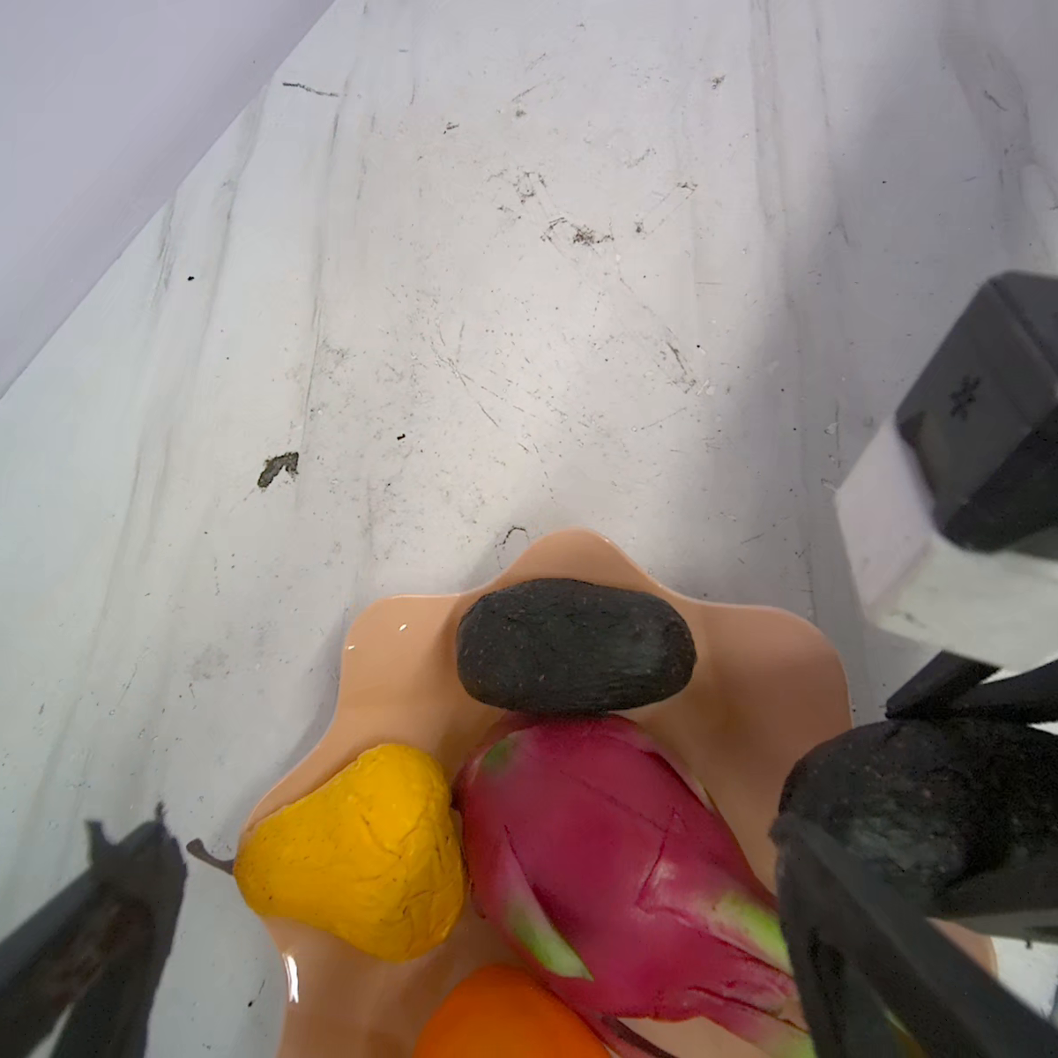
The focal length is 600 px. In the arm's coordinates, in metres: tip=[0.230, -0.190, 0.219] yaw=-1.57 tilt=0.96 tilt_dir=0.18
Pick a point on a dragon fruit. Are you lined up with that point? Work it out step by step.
Dragon fruit: at (616, 887)
Spot straight below the gripper: (565, 853)
Gap right in the picture ≈ 0.016 m
Gap up in the picture ≈ -0.009 m
Picture right, in the arm's axes = (cos(yaw), sin(yaw)) = (cos(-1.57), sin(-1.57)) = (0.001, -1.000)
Picture up, in the arm's axes = (-sin(yaw), cos(yaw)) = (1.000, 0.001)
Move = gap right × picture right + gap up × picture up = 0.016 × (0.001, -1.000) + (-0.009) × (1.000, 0.001) = (-0.009, -0.016) m
Goal = tip + move = (0.230, -0.190) + (-0.009, -0.016) = (0.221, -0.206) m
Length of the move = √((-0.009)² + (-0.016)²) = 0.018 m
Lined up (within 0.02 m)? 0.018 < 0.02, so yes
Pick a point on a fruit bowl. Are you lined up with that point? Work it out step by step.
Fruit bowl: at (763, 703)
Spot straight below the gripper: (565, 853)
Gap right in the picture ≈ 0.077 m
Gap up in the picture ≈ 0.048 m
Picture right, in the arm's axes = (cos(yaw), sin(yaw)) = (cos(-1.57), sin(-1.57)) = (0.001, -1.000)
Picture up, in the arm's axes = (-sin(yaw), cos(yaw)) = (1.000, 0.001)
Move = gap right × picture right + gap up × picture up = 0.077 × (0.001, -1.000) + 0.048 × (1.000, 0.001) = (0.048, -0.077) m
Goal = tip + move = (0.230, -0.190) + (0.048, -0.077) = (0.278, -0.267) m
Length of the move = √(0.048² + (-0.077)²) = 0.091 m
Lined up (within 0.02 m)? 0.091 ≥ 0.02, so no
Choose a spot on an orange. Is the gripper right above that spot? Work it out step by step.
Orange: at (499, 1016)
Spot straight below the gripper: (565, 853)
Gap right in the picture ≈ -0.026 m
Gap up in the picture ≈ -0.044 m
Picture right, in the arm's axes = (cos(yaw), sin(yaw)) = (cos(-1.57), sin(-1.57)) = (0.001, -1.000)
Picture up, in the arm's axes = (-sin(yaw), cos(yaw)) = (1.000, 0.001)
Move = gap right × picture right + gap up × picture up = -0.026 × (0.001, -1.000) + (-0.044) × (1.000, 0.001) = (-0.044, 0.026) m
Goal = tip + move = (0.230, -0.190) + (-0.044, 0.026) = (0.186, -0.164) m
Length of the move = √((-0.044)² + 0.026²) = 0.051 m
Lined up (within 0.02 m)? 0.051 ≥ 0.02, so no
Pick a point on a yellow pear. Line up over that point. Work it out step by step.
Yellow pear: at (352, 861)
Spot straight below the gripper: (565, 853)
Gap right in the picture ≈ -0.075 m
Gap up in the picture ≈ -0.002 m
Picture right, in the arm's axes = (cos(yaw), sin(yaw)) = (cos(-1.57), sin(-1.57)) = (0.001, -1.000)
Picture up, in the arm's axes = (-sin(yaw), cos(yaw)) = (1.000, 0.001)
Move = gap right × picture right + gap up × picture up = -0.075 × (0.001, -1.000) + (-0.002) × (1.000, 0.001) = (-0.002, 0.075) m
Goal = tip + move = (0.230, -0.190) + (-0.002, 0.075) = (0.228, -0.115) m
Length of the move = √((-0.002)² + 0.075²) = 0.075 m
Lined up to begin with (within 0.02 m)? 0.075 ≥ 0.02, so no
